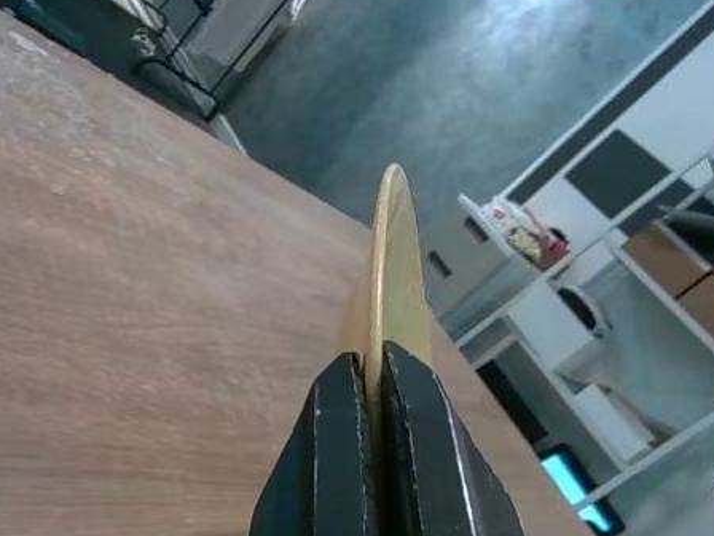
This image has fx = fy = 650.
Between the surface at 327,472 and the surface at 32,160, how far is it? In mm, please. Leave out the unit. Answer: 335
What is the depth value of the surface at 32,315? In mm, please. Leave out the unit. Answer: 251
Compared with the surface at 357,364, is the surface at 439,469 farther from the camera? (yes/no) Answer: No.
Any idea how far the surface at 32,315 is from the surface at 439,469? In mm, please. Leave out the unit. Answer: 226
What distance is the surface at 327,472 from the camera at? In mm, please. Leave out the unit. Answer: 72
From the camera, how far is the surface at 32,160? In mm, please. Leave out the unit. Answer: 345
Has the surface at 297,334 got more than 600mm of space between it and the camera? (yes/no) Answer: No.
